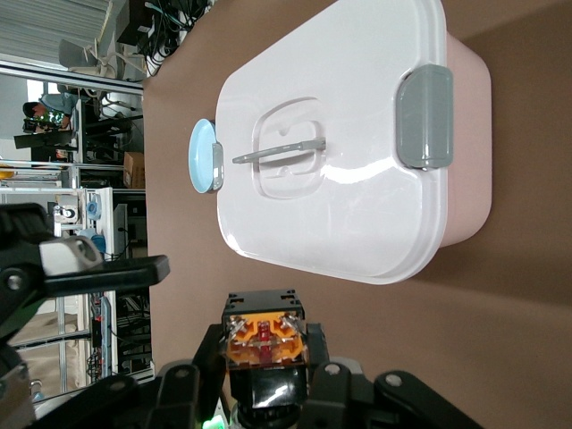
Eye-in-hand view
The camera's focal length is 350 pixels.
The camera depth at the orange switch located at (264, 338) is 0.142 meters.
The camera depth at the surface at (455, 144) is 0.269 meters.
The camera depth at the surface at (506, 228) is 0.330 meters.
The camera depth at the surface at (153, 66) is 1.250 meters.
The camera depth at the surface at (326, 406) is 0.091 meters.
The camera depth at the surface at (535, 393) is 0.314 meters.
